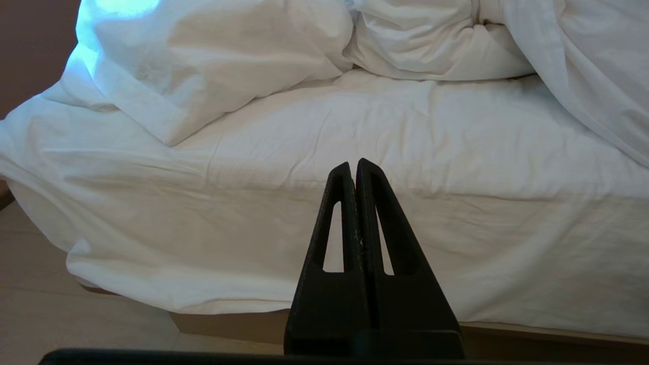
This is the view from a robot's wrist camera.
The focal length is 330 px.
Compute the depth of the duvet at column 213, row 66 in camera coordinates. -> 0.432 meters
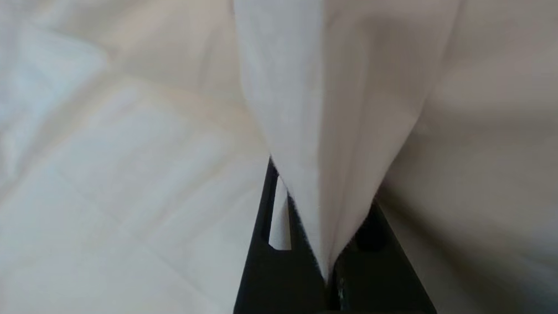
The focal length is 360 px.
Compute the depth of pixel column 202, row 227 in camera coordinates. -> 0.197 meters
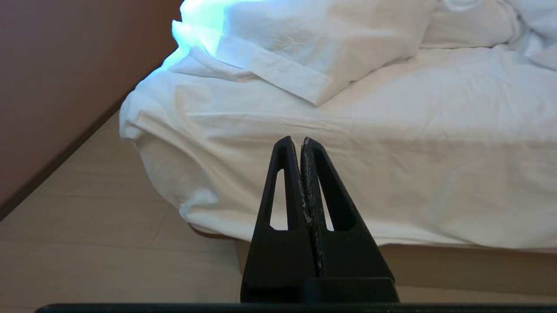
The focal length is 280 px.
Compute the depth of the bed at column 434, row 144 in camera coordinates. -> 0.433 meters
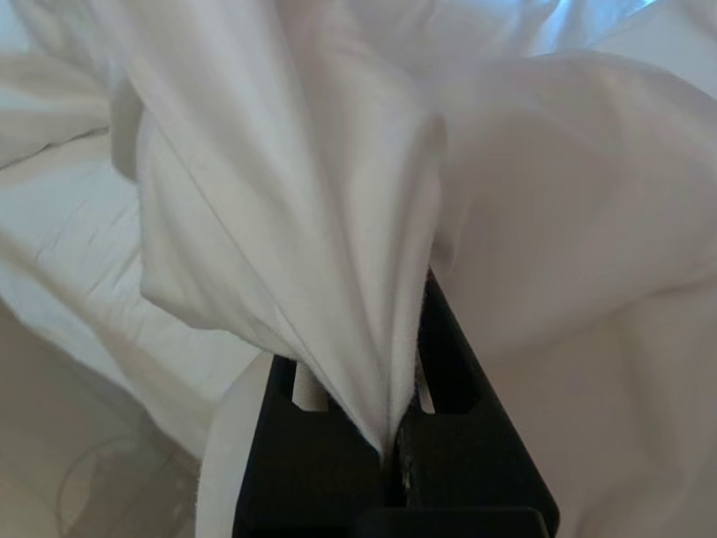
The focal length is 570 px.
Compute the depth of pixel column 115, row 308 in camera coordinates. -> 0.560 meters
